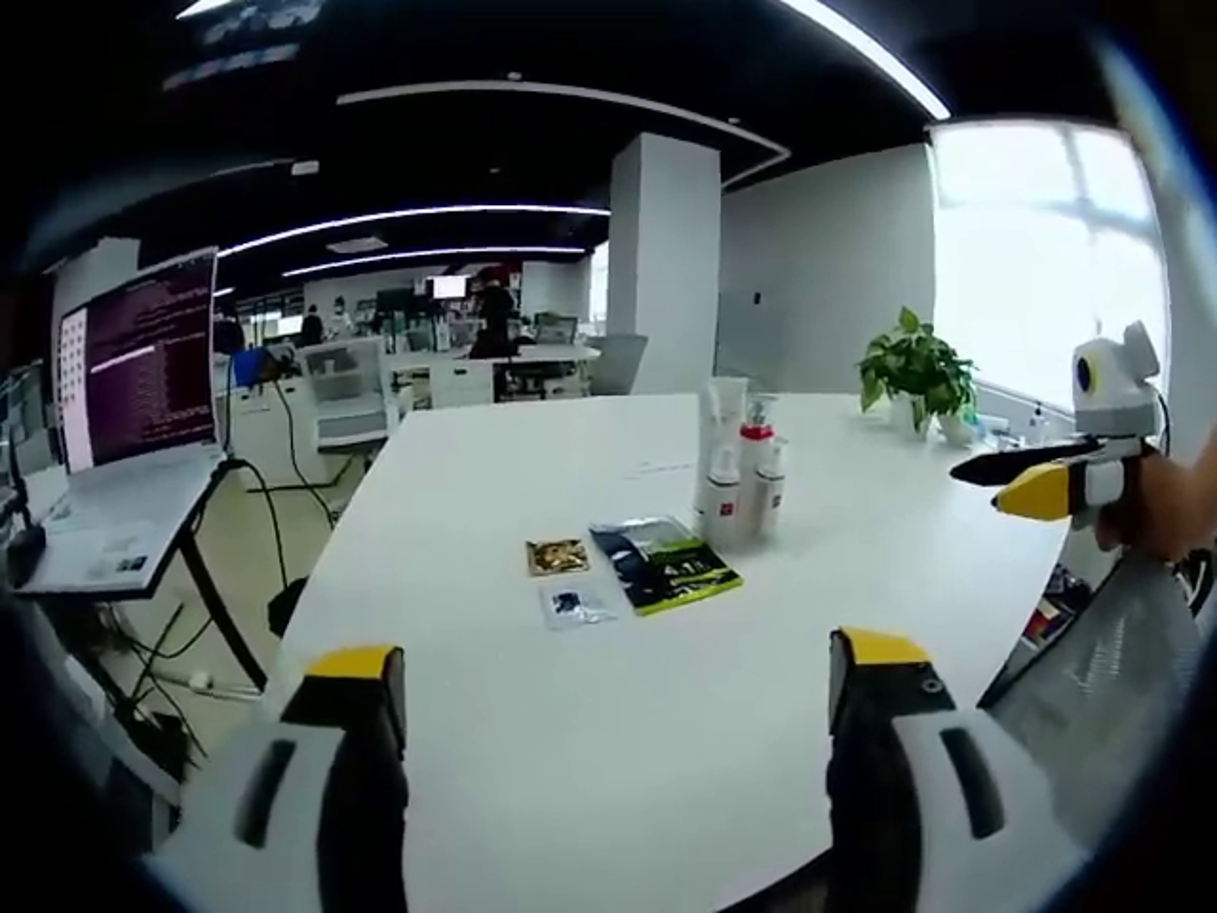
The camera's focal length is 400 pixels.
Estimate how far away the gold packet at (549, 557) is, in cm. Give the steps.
True span ≈ 6.3 cm
Endpoints: (527, 559), (586, 554)
Span in the image = √((586 - 527)² + (559 - 554)²) = 59 px
Distance from the camera = focal length × true span / span in the image = 400 × 6.3 / 59 = 42.7 cm
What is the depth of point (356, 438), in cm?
161.3
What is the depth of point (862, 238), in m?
2.186
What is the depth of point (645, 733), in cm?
21.7
